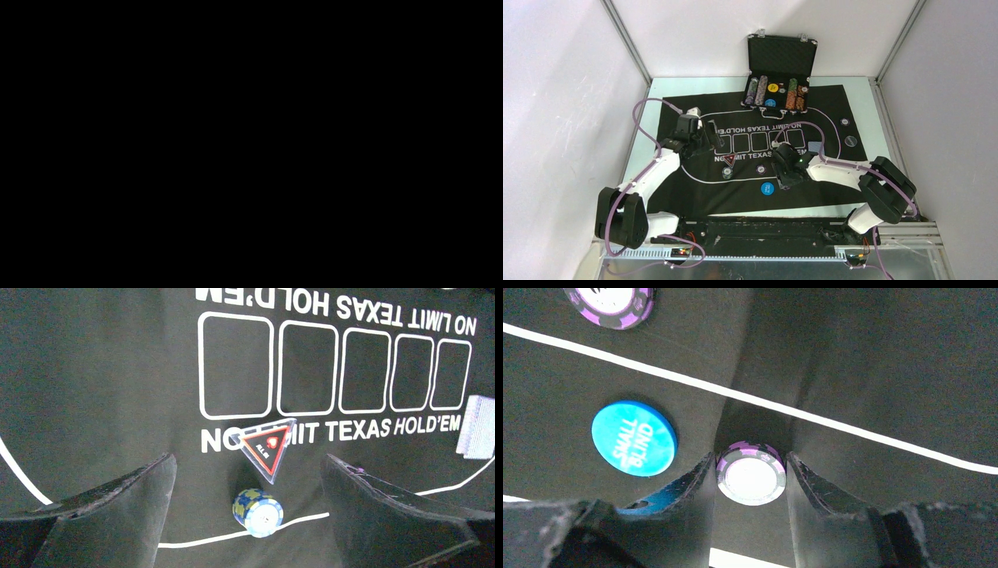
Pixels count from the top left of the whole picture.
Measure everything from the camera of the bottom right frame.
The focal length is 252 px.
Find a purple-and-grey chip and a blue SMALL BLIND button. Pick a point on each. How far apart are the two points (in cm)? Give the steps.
Purple-and-grey chip: at (751, 473), depth ≈ 13.9 cm
Blue SMALL BLIND button: at (634, 438), depth ≈ 14.8 cm
Difference in the image plane ≈ 7.2 cm
Depth difference = 14.8 - 13.9 = 0.9 cm
Straight-line distance = √(difference in the image plane² + depth difference²) = √(7.2² + 0.9²) = 7.3 cm
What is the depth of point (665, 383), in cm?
13.6
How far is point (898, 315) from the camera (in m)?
0.11
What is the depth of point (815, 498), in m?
0.08
